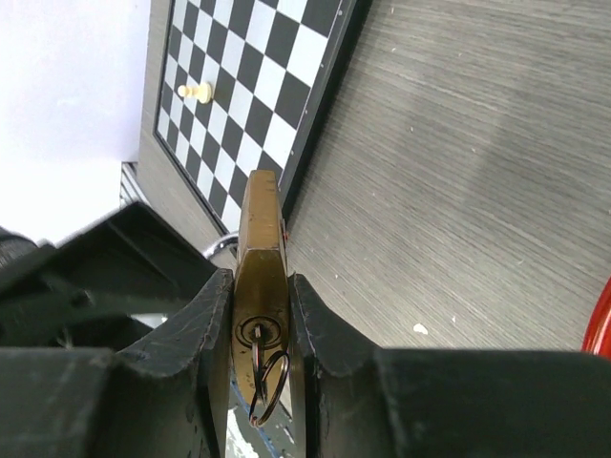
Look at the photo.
depth to the spot at (483, 367) = 1.4 inches
depth margin the spot at (119, 32) over the spot at (452, 278) = 15.1 inches
front-most of the spot at (410, 93), the spot at (54, 52) = the spot at (410, 93)
depth at the spot at (475, 52) = 9.2 inches
measured depth of the spot at (497, 315) = 9.4 inches
line length the spot at (410, 93) to the spot at (475, 52) = 1.8 inches
the spot at (452, 278) to the spot at (119, 32) straight line = 25.5 inches
